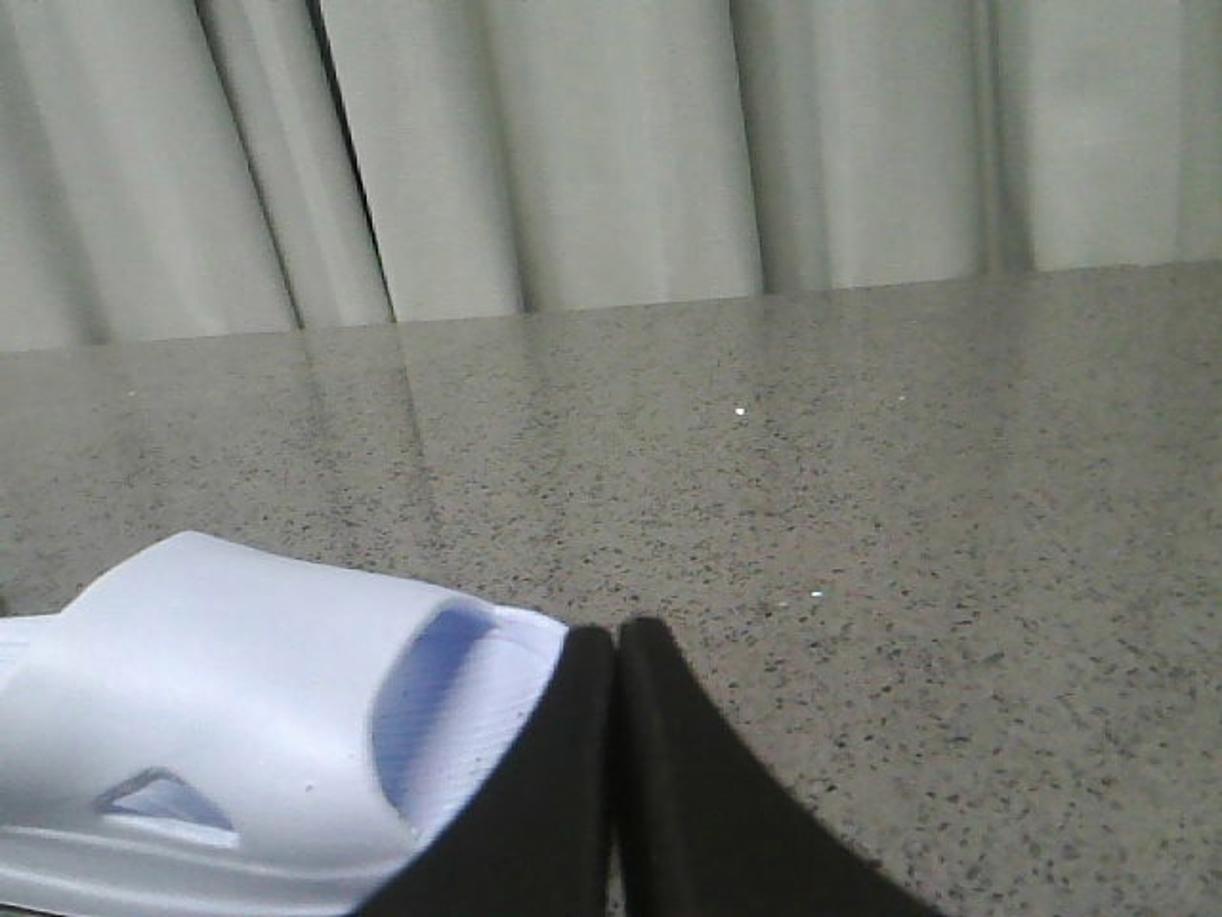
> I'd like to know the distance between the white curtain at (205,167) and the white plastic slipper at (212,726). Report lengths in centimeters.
55.4 cm
